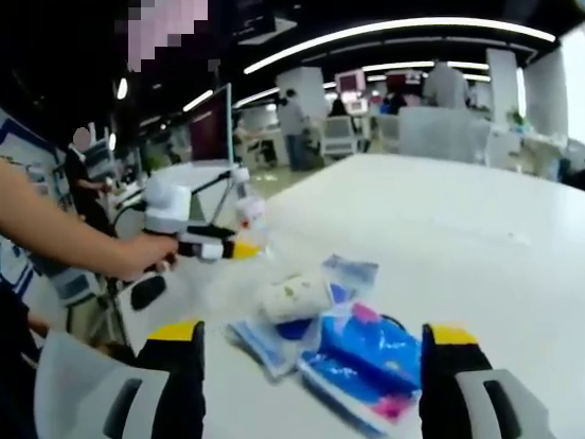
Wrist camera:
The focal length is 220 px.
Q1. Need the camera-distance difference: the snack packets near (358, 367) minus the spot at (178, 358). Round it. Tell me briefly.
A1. Roughly 4 inches farther from the camera.

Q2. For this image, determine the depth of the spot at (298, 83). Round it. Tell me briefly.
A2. About 183 inches from the camera.

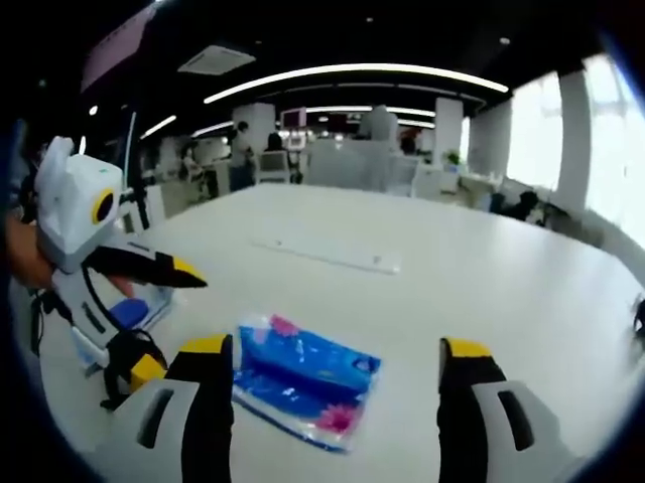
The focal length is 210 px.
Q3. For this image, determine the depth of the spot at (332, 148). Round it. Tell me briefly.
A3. About 45 inches from the camera.

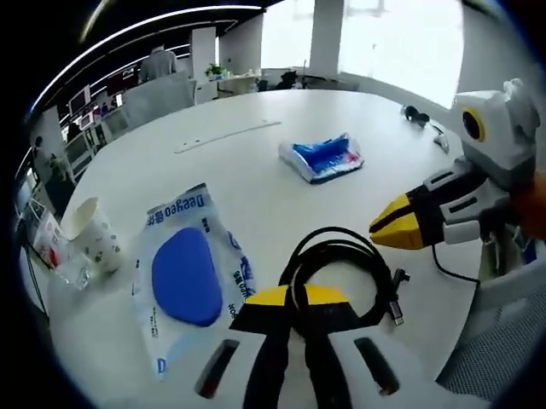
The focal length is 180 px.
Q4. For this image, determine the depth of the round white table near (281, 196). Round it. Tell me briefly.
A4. About 10 inches from the camera.

